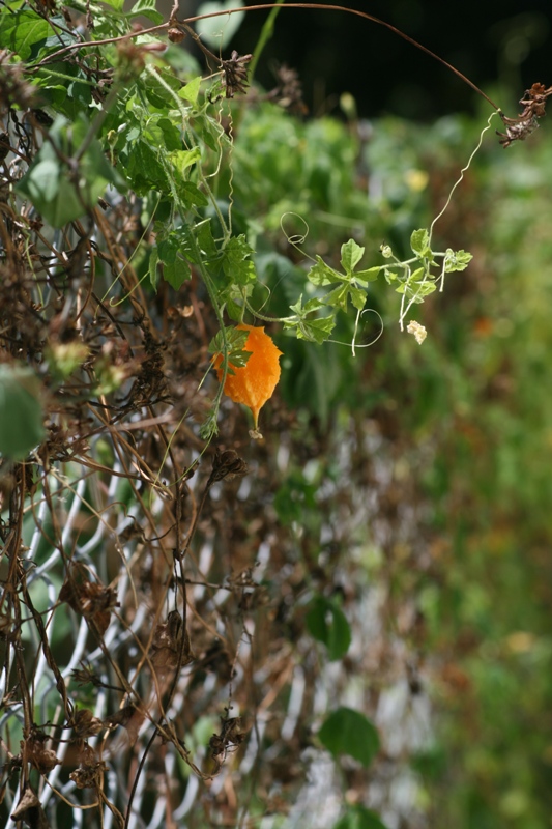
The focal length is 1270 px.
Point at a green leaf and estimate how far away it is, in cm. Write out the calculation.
Location: (51, 189)
Edge pixels: (35, 158), (67, 221)
Span in pixels = √((67 - 35)² + (221 - 158)²) = 71 px
Actual span ≈ 3.0 cm
Depth = focal length × actual span / span in pixels = 1270 × 3.0 / 71 = 53.7 cm
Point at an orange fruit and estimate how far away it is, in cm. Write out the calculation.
Location: (253, 371)
Edge pixels: (255, 429), (260, 326)
Span in pixels = √((260 - 255)² + (429 - 326)²) = 103 px
Actual span ≈ 5.3 cm
Depth = focal length × actual span / span in pixels = 1270 × 5.3 / 103 = 65.3 cm
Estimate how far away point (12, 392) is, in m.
0.50
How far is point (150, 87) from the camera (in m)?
0.62
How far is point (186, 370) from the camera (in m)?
0.76
